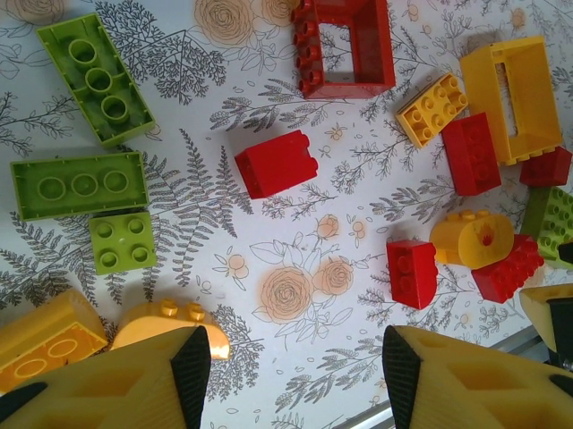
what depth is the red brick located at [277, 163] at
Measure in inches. Its depth is about 8.4 inches.
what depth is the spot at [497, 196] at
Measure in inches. Its depth is about 12.8 inches.
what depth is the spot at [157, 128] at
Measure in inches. Its depth is about 8.5 inches.
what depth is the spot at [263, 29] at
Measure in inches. Its depth is about 9.5 inches.
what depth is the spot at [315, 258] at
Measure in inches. Its depth is about 10.1 inches.
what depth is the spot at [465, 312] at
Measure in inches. Its depth is about 12.3 inches.
